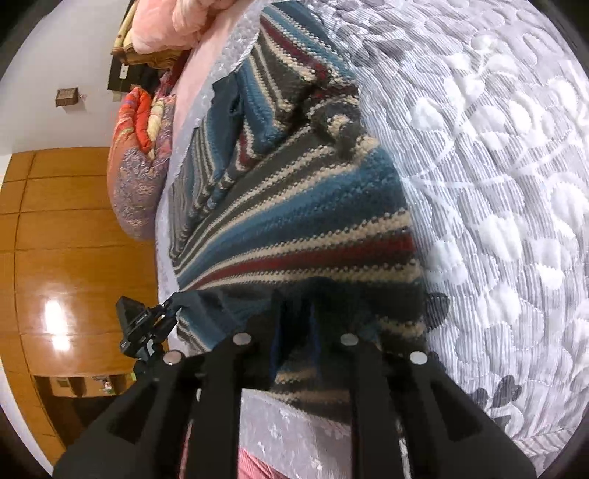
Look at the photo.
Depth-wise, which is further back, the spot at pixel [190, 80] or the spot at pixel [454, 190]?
spot at pixel [190, 80]
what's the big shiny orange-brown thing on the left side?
a wooden piece of furniture
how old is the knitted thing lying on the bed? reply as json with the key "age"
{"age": "can't tell from the photo"}
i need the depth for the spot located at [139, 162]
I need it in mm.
572
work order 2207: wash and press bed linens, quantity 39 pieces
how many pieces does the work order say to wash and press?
the work order says 39 pieces.
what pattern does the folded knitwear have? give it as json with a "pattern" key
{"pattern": "stripes"}
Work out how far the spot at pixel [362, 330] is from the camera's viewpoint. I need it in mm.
113
